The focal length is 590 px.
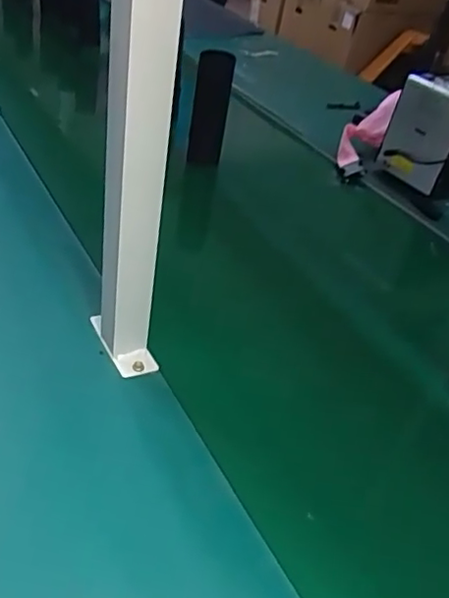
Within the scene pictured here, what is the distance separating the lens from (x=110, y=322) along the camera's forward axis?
0.58 metres

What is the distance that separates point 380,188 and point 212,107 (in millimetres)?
312

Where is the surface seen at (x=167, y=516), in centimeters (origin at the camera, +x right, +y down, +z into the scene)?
(-5.0, 18.3, 47.2)

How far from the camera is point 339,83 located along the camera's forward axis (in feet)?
4.63

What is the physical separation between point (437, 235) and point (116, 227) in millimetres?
584

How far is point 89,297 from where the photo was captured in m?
0.65

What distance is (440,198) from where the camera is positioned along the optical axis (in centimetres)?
100.8

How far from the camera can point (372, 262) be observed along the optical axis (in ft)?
3.58

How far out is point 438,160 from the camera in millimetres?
955

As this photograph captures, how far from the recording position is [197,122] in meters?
1.01

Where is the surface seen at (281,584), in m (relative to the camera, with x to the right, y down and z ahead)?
(0.040, 0.213, 0.423)

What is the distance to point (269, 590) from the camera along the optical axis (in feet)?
1.39

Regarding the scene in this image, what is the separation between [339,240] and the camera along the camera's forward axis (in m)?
1.10

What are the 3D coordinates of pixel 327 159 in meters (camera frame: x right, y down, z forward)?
(0.173, -0.242, 1.122)
